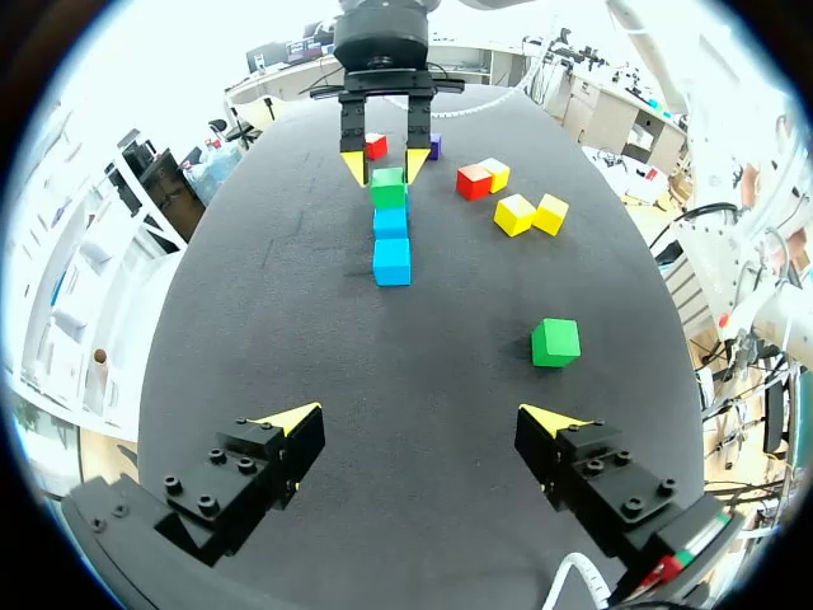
1. Judging by the image, how wide do you think the blue cube at (390, 254) is in millimetres?
31
2. How far is the blue cube at (390, 254) located from the red cube at (473, 178) in millimetres?
142
